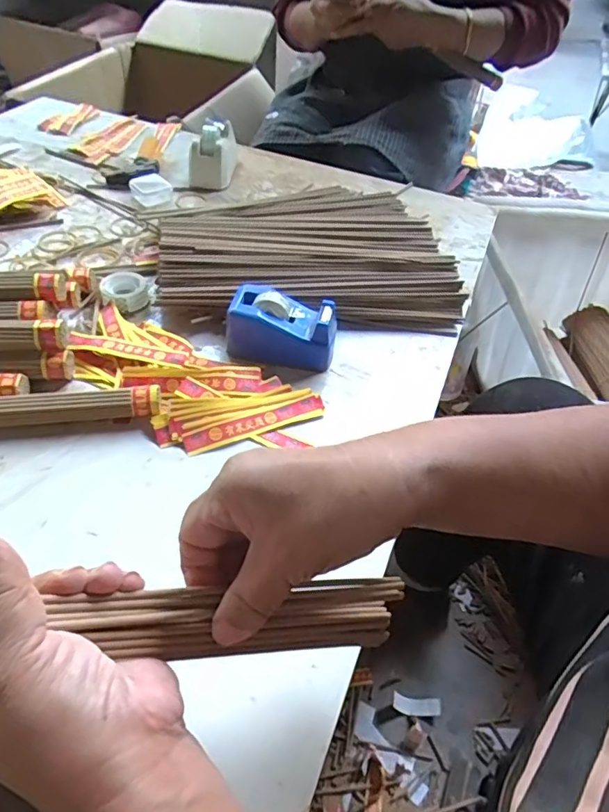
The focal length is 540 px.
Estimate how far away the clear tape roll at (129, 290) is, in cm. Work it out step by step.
Edges: (99, 292), (151, 292)
Physical size ≈ 5.5 cm
Apparent size = 151 - 99 = 52 px
Distance from the camera = focal length * physical size / apparent size = 540 * 5.5 / 52 = 57.1 cm
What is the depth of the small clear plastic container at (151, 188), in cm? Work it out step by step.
Edges: (131, 195), (171, 184)
Physical size ≈ 5.6 cm
Apparent size = sqrt((171 - 131)^2 + (195 - 184)^2) = 41 px
Distance from the camera = focal length * physical size / apparent size = 540 * 5.6 / 41 = 73.8 cm
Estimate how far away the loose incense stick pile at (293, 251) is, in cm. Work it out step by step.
Edges: (158, 237), (458, 267)
Physical size ≈ 36.1 cm
Apparent size = sqrt((458 - 158)^2 + (267 - 237)^2) = 301 px
Distance from the camera = focal length * physical size / apparent size = 540 * 36.1 / 301 = 64.8 cm
